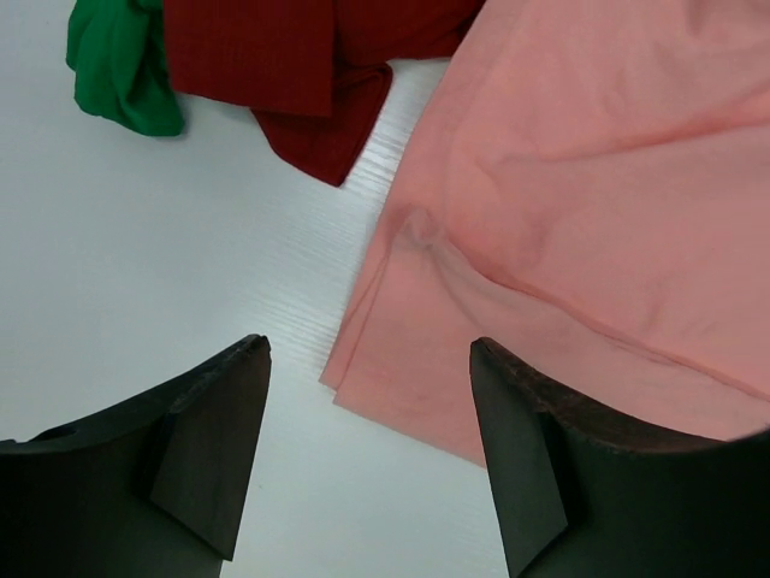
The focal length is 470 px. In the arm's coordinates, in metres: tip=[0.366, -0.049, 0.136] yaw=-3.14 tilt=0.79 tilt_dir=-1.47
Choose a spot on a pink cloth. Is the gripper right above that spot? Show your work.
Pink cloth: pixel (575, 217)
Where the gripper would land: (398, 303)
Gap right in the image ≈ 0.095 m
Gap up in the image ≈ 0.046 m
Image right, in the arm's axes = (cos(yaw), sin(yaw)) = (cos(-3.14), sin(-3.14)) = (-1.000, -0.002)
Image up, in the arm's axes = (-sin(yaw), cos(yaw)) = (0.002, -1.000)
Move = gap right * image right + gap up * image up = 0.095 * (-1.000, -0.002) + 0.046 * (0.002, -1.000) = (-0.095, -0.046) m
Goal = tip + move = (0.366, -0.049) + (-0.095, -0.046) = (0.271, -0.095) m
Length of the move = sqrt((-0.095)^2 + (-0.046)^2) = 0.106 m
Lined up (within 0.02 m)? 0.106 >= 0.02, so no
